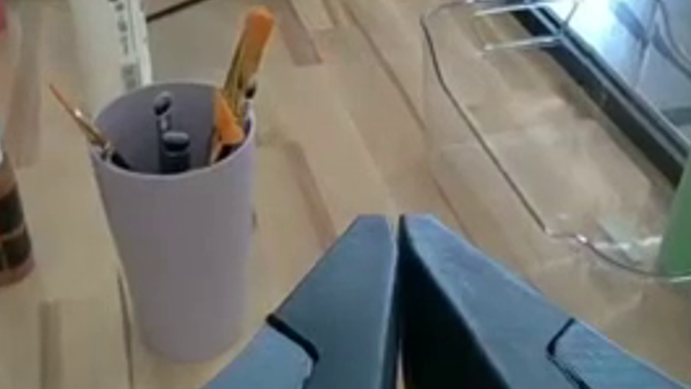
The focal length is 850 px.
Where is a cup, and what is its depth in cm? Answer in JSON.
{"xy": [176, 215], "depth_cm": 37.8}
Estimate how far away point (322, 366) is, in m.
0.07
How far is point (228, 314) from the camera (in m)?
0.44
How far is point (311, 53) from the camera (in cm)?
69.2
